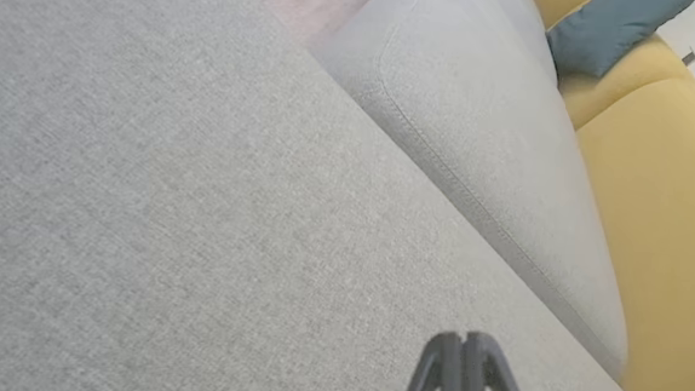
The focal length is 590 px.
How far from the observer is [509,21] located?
1530 millimetres

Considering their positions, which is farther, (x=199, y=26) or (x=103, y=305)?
(x=199, y=26)

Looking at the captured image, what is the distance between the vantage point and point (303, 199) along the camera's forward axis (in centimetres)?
31.1

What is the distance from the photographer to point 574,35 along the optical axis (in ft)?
6.22

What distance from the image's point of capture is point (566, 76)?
1952 millimetres

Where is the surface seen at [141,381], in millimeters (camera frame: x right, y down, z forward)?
(-64, 58, 191)

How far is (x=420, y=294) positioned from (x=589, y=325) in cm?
47.2

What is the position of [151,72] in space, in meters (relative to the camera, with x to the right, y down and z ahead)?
(-0.084, -0.053, 0.293)

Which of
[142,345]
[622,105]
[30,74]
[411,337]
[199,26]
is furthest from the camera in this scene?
[622,105]

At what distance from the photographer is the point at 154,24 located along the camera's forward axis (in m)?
0.32

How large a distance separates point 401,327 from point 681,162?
1065 millimetres

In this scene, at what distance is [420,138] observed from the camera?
641mm

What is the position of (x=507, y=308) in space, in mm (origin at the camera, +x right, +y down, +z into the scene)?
(116, 81, 415)

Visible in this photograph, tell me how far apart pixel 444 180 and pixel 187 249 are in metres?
0.45

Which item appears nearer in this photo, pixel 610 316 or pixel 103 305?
pixel 103 305

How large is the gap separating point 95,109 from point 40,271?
0.265 feet

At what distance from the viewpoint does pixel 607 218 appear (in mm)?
1165

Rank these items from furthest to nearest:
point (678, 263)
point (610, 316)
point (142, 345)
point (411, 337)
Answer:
point (678, 263)
point (610, 316)
point (411, 337)
point (142, 345)

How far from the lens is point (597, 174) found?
1.35m

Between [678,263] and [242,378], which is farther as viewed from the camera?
[678,263]

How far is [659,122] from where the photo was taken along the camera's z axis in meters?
1.33

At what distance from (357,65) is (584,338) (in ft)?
1.42

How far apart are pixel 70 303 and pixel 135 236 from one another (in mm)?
37
